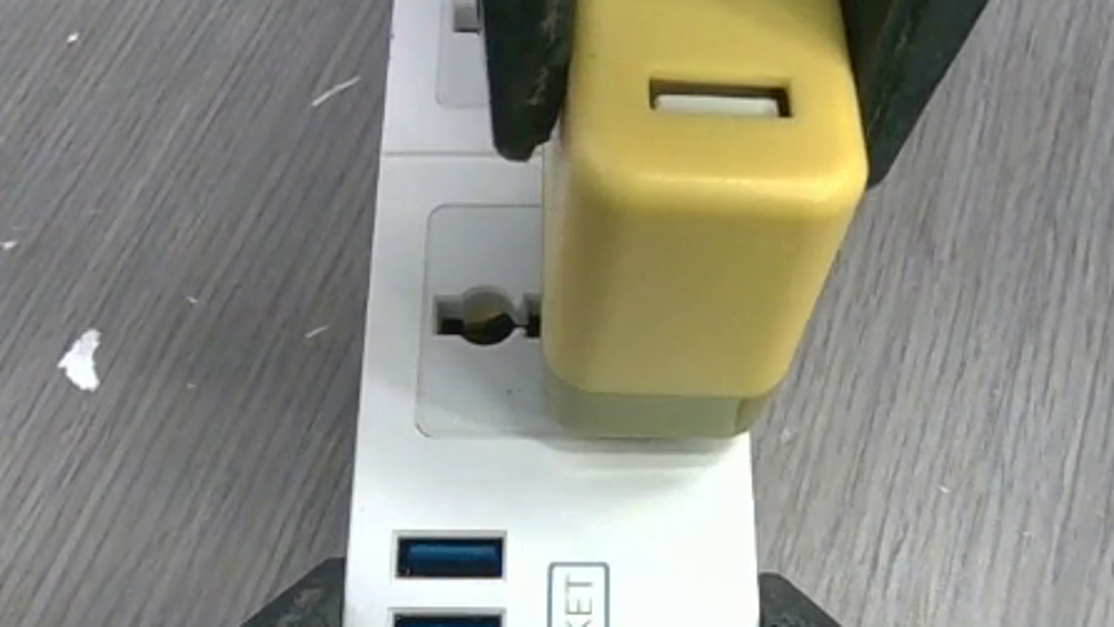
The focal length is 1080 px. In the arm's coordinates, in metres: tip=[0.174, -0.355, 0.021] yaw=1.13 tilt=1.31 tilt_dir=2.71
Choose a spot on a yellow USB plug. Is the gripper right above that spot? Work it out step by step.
Yellow USB plug: at (710, 153)
Spot straight below the gripper: (548, 596)
Error right in the image ≈ 0.014 m
Error up in the image ≈ 0.014 m
Image right, in the arm's axes = (cos(yaw), sin(yaw)) = (cos(1.13), sin(1.13)) = (0.427, 0.904)
Image up, in the arm's axes = (-sin(yaw), cos(yaw)) = (-0.904, 0.427)
Move = error right × image right + error up × image up = 0.014 × (0.427, 0.904) + 0.014 × (-0.904, 0.427) = (-0.007, 0.019) m
Target = tip + move = (0.174, -0.355) + (-0.007, 0.019) = (0.167, -0.336) m
Distance to move = √((-0.007)² + 0.019²) = 0.02025 m
Lined up (within 0.02 m)? 0.02025 ≥ 0.02, so no
